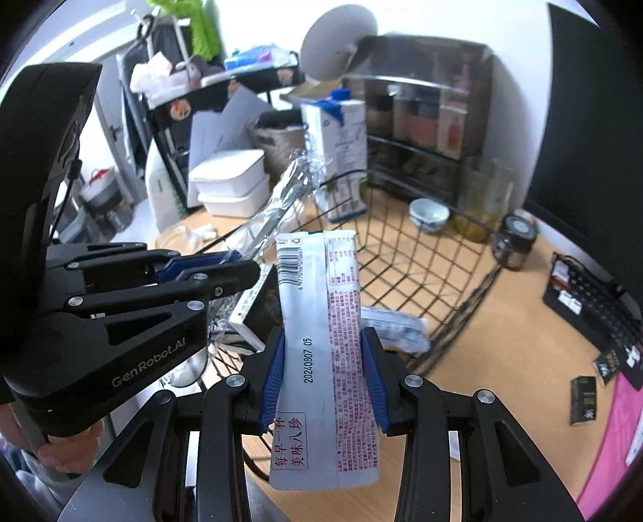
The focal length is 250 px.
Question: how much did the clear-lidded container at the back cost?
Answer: Can't tell from the photo.

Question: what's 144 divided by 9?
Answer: 16

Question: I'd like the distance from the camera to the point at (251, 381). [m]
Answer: From where the picture was taken, the point at (251, 381) is about 0.079 metres away.

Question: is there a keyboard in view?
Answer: Yes, there's a black one on the right side.

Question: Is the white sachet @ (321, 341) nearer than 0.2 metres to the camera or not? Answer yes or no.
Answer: Yes.

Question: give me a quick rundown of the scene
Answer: A black gripper with blue pads is holding a white packet with red printing above a wood-coloured tabletop. Behind it are a black wire basket, white tubs, jars and a clear-lidded container. A dark screen, a keyboard and something pink are on the right.

